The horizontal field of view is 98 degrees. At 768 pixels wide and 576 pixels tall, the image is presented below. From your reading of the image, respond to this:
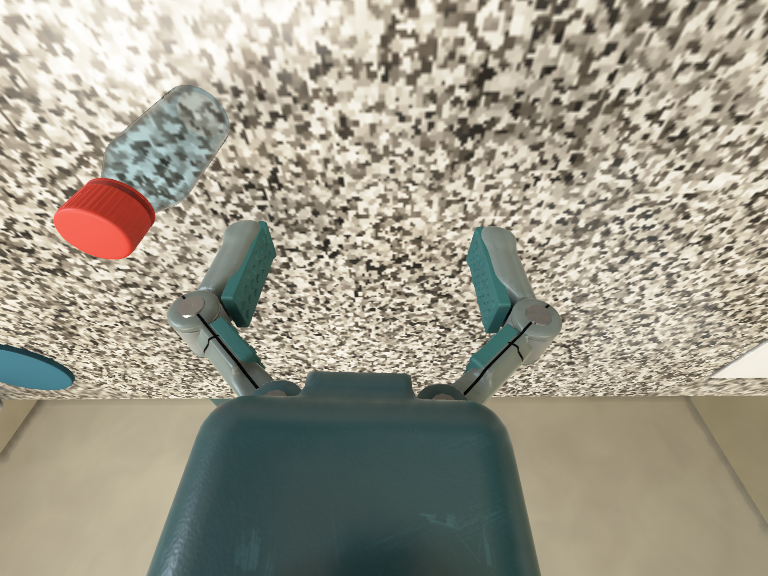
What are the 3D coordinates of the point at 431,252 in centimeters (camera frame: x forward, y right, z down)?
(24.1, 3.5, -2.6)

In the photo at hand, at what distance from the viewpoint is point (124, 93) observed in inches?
6.39

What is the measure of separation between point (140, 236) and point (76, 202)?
1.9 centimetres

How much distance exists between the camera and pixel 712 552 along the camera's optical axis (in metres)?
1.91

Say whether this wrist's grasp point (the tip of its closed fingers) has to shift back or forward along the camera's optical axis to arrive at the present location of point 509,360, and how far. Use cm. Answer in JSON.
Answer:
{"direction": "back", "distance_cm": 3.7}

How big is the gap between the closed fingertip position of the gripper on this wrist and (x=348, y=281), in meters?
0.15

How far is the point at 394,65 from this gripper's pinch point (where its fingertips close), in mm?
92

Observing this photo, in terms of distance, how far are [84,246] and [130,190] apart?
0.02 m

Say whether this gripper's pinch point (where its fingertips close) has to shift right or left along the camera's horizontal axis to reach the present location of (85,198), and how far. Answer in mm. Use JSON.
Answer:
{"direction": "left", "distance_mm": 89}

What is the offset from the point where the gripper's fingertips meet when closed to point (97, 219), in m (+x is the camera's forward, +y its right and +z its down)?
(-0.016, -0.084, -0.004)

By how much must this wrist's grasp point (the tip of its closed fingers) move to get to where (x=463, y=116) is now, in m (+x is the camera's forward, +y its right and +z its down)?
(0.051, 0.045, -0.070)

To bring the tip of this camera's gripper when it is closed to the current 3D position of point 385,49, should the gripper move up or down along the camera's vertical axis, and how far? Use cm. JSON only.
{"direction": "up", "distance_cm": 8.9}

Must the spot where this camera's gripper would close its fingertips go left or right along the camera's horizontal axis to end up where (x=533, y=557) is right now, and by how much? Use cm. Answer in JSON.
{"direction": "right", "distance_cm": 2.6}

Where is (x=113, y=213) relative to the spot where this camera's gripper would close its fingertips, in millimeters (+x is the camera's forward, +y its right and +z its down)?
(-13, -81, -6)

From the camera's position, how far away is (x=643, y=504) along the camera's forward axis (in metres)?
2.07

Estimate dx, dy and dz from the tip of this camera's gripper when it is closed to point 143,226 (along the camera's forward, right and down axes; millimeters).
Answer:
(-3, -80, -4)

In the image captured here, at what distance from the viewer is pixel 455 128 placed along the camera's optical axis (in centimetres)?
17.4

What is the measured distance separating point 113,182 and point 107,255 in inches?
0.97

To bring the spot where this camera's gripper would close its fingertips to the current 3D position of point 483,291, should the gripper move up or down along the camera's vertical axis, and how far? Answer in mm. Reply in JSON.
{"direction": "down", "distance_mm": 19}

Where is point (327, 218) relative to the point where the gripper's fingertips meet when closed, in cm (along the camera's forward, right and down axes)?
(10.0, -3.3, -2.8)
